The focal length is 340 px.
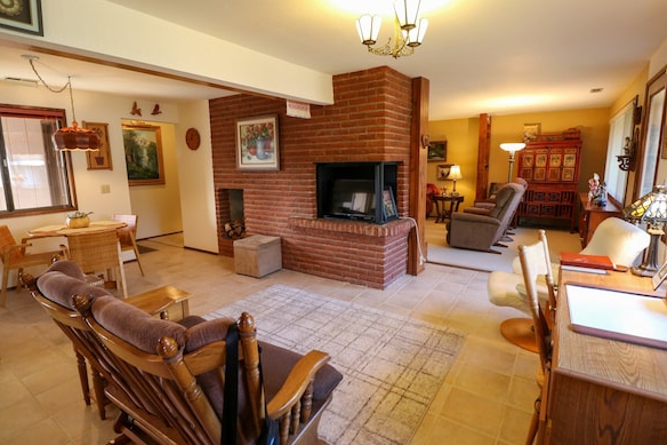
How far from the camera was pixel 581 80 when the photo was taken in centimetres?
405

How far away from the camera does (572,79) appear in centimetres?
398

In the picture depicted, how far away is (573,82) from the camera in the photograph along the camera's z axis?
4.16m

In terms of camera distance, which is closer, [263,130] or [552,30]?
[552,30]

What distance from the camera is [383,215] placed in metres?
3.64

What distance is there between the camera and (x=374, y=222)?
364 centimetres

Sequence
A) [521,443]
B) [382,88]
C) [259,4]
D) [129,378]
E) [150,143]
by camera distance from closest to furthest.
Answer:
[129,378] < [521,443] < [259,4] < [382,88] < [150,143]

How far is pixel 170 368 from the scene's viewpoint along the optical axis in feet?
2.85

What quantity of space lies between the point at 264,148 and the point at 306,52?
5.46 feet

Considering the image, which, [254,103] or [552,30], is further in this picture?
[254,103]

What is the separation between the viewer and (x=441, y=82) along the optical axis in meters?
4.07

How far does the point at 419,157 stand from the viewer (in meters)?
3.90

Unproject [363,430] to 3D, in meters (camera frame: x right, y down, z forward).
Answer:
(0.15, 1.07, 1.74)

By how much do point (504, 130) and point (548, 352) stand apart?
6.55 metres

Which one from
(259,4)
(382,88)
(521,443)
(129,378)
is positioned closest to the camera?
(129,378)

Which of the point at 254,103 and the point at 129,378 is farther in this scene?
the point at 254,103

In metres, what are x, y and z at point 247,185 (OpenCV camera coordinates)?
(-1.19, -0.50, 4.69)

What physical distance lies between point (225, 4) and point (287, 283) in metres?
2.75

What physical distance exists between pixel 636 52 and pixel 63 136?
5406mm

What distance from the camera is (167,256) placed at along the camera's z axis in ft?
16.9

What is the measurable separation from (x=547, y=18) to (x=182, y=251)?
5364mm

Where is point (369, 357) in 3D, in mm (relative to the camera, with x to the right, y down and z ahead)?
(251, 945, 2379)

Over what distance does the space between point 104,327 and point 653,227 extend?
8.51 ft
